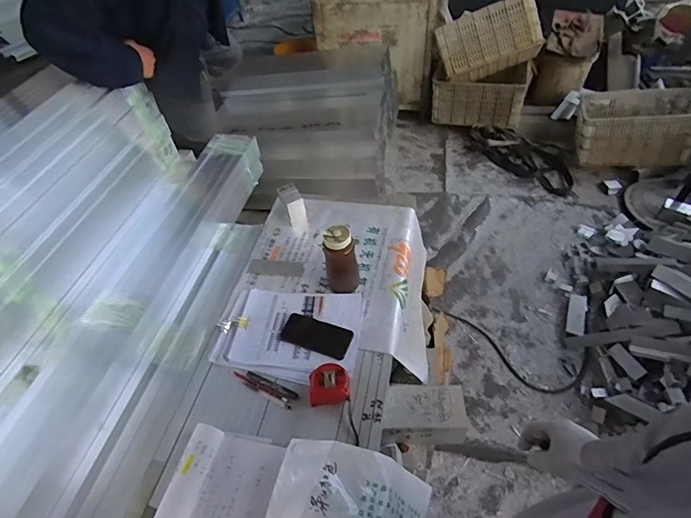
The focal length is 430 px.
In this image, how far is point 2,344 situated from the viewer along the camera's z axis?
1039 mm

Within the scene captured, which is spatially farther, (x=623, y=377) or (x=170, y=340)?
(x=623, y=377)

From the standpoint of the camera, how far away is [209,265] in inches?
46.81

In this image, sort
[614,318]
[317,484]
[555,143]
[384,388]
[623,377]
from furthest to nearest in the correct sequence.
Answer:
1. [555,143]
2. [614,318]
3. [623,377]
4. [384,388]
5. [317,484]

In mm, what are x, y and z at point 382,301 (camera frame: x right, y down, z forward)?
(92, 105, 1060)

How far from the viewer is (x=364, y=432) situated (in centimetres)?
85.5

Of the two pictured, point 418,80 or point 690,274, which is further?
point 418,80

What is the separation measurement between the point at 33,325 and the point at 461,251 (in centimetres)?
160.8

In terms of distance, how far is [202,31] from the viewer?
1426 millimetres

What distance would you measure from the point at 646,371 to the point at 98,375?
5.354ft

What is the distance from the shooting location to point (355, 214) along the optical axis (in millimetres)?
1294

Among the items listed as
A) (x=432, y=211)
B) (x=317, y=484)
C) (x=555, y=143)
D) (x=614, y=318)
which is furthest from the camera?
(x=555, y=143)

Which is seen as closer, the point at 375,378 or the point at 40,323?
the point at 375,378

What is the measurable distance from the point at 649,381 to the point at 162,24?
1.892m

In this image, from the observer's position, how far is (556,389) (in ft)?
4.951

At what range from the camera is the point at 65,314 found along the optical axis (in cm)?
115.2

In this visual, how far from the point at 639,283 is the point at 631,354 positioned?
387 mm

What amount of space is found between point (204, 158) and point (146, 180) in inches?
8.55

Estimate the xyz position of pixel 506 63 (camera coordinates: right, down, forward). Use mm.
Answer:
(926, -1128, 2462)

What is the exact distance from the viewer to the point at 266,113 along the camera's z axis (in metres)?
2.393

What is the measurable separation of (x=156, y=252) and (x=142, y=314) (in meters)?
0.240

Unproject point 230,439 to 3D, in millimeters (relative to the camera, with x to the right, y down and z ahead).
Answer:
(-234, 367, 860)

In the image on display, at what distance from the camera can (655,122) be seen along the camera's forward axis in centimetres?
212.7
